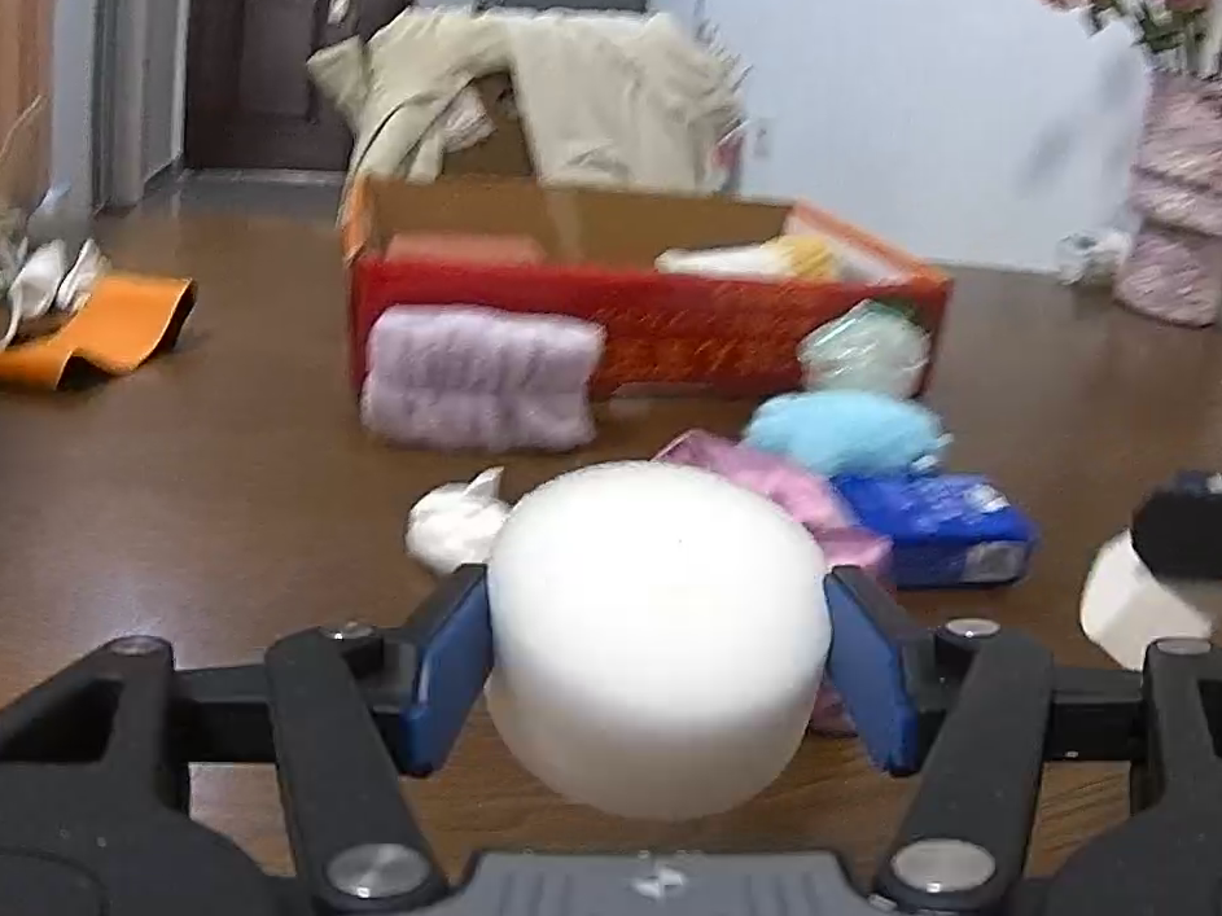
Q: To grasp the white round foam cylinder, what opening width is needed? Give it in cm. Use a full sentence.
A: To grasp the white round foam cylinder, the gripper must open about 4.9 centimetres.
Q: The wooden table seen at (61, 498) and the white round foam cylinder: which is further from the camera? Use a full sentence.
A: In this photo, of the wooden table and the white round foam cylinder, the more distant one is the wooden table.
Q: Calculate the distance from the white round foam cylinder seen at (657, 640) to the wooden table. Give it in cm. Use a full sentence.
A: The white round foam cylinder and the wooden table sit about 30.8 centimetres from each other.
